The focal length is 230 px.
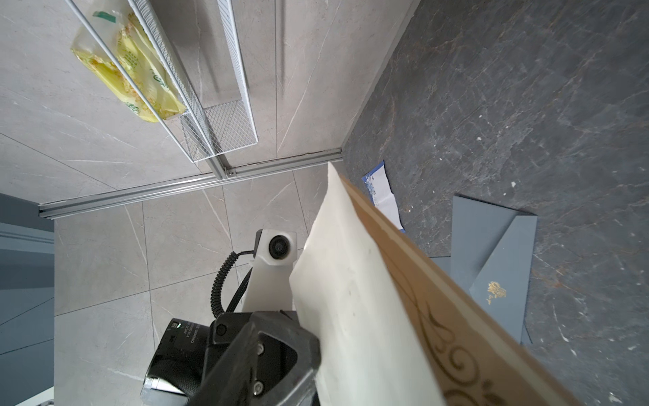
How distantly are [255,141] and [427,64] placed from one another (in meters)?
0.320

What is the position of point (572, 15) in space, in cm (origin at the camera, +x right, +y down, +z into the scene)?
(23.2, -15.6, 20.3)

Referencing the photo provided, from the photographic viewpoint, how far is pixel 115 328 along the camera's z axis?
2.076 feet

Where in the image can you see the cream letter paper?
(351, 298)

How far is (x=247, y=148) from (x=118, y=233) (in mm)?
464

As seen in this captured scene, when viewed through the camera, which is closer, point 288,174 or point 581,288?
point 581,288

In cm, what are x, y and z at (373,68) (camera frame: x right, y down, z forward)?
(13.5, -28.3, 50.8)

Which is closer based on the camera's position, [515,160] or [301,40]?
[515,160]

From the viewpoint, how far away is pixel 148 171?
25.50 inches

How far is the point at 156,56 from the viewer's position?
0.857ft

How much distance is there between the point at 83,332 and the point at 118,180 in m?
0.400

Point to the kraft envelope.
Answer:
[463, 334]

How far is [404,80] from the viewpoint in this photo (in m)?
0.421

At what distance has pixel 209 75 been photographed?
1.380ft

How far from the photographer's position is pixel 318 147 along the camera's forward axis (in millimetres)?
789

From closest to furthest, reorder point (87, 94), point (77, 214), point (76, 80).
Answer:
point (76, 80) < point (87, 94) < point (77, 214)

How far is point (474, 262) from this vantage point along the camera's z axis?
1.141 feet

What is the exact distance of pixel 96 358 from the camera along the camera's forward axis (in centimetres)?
61.0

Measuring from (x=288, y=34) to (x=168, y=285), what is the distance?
694 mm
